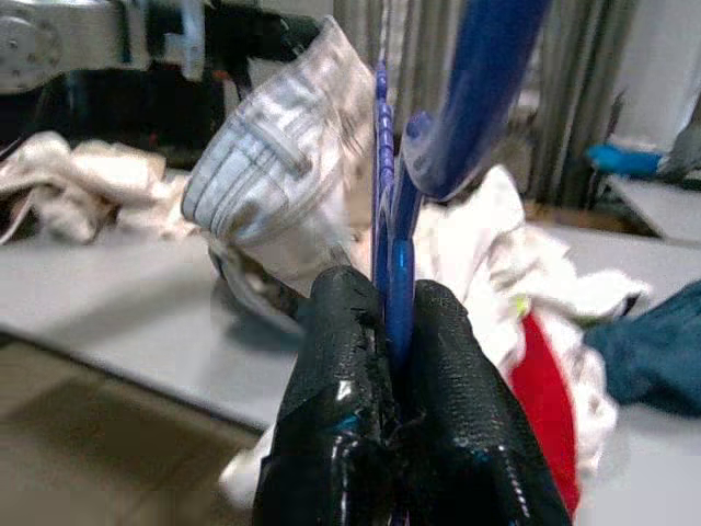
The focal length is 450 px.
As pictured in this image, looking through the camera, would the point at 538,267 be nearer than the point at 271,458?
No

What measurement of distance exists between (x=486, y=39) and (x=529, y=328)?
330 mm

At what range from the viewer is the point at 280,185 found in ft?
0.900

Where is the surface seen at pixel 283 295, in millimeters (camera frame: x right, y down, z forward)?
(-61, 32, 414)

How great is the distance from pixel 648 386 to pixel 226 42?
0.418 metres

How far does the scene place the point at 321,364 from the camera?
63 mm

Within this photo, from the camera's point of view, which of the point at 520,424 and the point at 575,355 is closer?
the point at 520,424

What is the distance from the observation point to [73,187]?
68.0 cm

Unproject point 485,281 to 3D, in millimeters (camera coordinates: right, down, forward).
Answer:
(123, 18, 398)

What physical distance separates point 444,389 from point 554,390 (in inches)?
10.65

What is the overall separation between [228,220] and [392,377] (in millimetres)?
228

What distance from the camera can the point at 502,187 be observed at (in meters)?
0.475

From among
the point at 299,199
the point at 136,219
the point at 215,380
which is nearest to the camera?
the point at 299,199

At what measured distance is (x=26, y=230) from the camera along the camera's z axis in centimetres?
68.7

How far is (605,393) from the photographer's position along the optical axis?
35.6cm

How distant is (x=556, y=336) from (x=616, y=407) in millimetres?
71

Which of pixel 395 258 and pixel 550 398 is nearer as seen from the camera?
pixel 395 258

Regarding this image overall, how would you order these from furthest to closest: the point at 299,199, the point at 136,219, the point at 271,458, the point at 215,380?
the point at 136,219
the point at 215,380
the point at 299,199
the point at 271,458

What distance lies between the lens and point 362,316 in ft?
0.236

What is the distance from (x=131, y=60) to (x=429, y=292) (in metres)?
0.325

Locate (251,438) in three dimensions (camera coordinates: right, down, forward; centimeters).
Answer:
(-7.6, 13.9, 34.8)

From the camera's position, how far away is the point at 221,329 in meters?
0.465

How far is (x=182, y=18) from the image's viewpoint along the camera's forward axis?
0.990 feet
